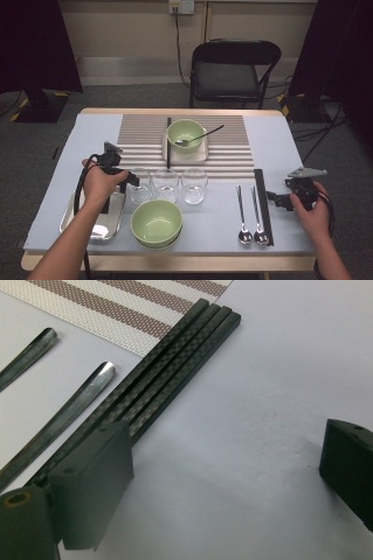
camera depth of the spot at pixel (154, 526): 0.094 m
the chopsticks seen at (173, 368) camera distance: 0.122 m
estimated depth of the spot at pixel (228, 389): 0.119 m
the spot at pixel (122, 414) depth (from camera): 0.114 m
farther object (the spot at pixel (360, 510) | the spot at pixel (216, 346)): the spot at pixel (216, 346)
